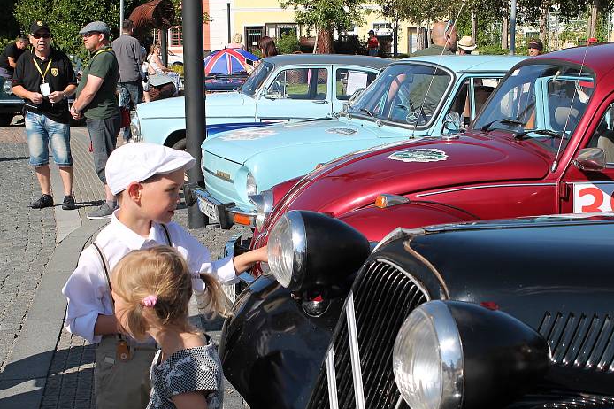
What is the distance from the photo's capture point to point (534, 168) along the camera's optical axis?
4.88m

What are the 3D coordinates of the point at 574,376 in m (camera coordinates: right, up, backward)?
(0.68, -0.44, -2.22)

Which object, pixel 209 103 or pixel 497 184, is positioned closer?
pixel 497 184

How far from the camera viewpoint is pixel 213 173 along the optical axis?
8.04 m

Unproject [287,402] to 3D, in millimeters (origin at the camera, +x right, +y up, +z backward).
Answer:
(-64, -666, -2943)

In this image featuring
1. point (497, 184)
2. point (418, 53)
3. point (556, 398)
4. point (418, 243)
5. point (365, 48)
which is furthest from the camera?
point (365, 48)

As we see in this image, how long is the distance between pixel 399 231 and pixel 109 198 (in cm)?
659

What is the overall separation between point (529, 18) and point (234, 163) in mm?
30271

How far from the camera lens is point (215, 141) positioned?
27.3ft

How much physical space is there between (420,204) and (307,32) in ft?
146

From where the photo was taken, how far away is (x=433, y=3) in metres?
26.4

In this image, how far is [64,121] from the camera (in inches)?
373

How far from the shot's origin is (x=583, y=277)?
2.37m

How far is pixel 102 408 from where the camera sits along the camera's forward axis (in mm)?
3011

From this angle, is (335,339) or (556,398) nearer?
(556,398)

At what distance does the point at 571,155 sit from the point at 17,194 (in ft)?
26.6

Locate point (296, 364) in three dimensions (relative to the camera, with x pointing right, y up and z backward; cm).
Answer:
(-4, -56, -305)

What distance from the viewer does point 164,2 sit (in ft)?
78.9

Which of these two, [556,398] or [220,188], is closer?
[556,398]

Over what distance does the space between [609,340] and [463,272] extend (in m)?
0.42

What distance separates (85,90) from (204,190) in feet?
6.84

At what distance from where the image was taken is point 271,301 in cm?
349

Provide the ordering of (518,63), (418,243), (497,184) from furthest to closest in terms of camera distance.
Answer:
1. (518,63)
2. (497,184)
3. (418,243)
